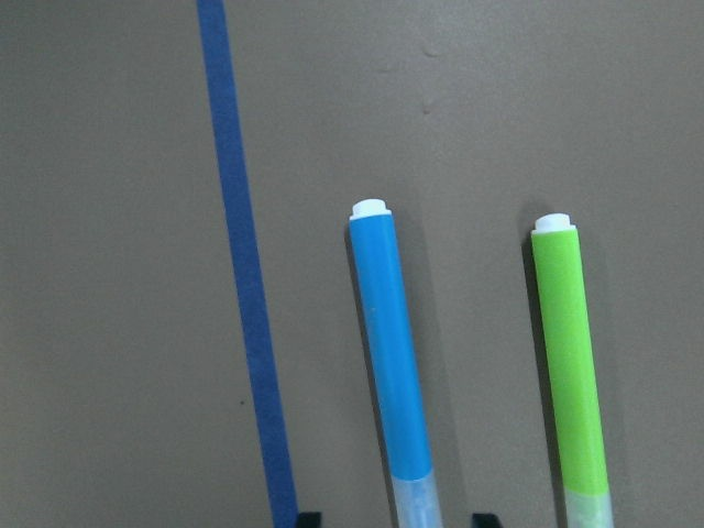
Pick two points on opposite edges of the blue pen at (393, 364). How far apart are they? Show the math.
Real size: about 1.5 cm
Endpoints: (373, 368), (415, 361)
Apparent size = sqrt((415 - 373)^2 + (368 - 361)^2) = 43 px
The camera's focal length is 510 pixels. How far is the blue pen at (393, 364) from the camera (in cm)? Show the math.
Distance = focal length * real size / apparent size = 510 * 1.5 / 43 = 17.8 cm
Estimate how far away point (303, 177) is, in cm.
18.6
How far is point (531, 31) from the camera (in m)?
0.187
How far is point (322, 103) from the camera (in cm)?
18.6
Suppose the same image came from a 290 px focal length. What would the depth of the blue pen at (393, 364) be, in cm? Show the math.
Distance = focal length * real size / apparent size = 290 * 1.5 / 43 = 10.1 cm
